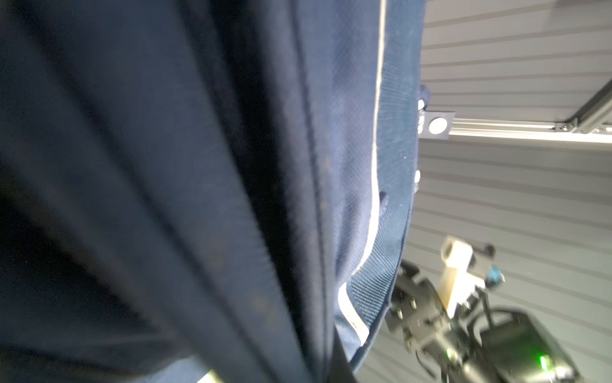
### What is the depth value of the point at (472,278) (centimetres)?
Maybe 26.6 centimetres.

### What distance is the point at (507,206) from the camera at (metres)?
The depth is 0.620 metres.

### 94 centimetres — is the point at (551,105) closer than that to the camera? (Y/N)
Y

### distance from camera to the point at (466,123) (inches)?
Estimated at 27.6 inches.

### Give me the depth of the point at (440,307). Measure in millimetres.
255 millimetres or so.

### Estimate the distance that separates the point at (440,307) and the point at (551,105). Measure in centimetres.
I get 63.8 centimetres.

